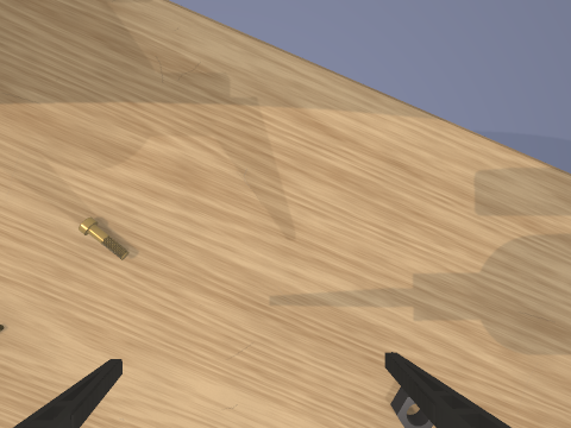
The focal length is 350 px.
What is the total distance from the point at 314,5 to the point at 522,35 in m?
0.52

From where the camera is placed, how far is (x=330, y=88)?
19.2 cm

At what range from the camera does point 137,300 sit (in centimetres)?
18.8

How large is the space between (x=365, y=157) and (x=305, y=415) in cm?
14.6

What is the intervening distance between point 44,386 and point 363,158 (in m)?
0.22

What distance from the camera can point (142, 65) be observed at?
0.18m

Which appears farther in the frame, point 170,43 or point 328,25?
point 328,25

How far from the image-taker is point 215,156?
0.19 metres

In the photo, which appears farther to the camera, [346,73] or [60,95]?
[346,73]

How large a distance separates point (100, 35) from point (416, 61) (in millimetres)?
873

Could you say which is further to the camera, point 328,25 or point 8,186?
point 328,25

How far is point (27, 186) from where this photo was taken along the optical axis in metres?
0.18

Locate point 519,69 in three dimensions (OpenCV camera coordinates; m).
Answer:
(0.575, -0.357, 0.912)

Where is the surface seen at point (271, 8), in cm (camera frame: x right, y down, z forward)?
(-3.4, -50.3, 86.3)

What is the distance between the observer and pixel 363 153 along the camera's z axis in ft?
0.64

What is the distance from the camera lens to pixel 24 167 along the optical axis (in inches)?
7.13

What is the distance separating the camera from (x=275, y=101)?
0.19 m
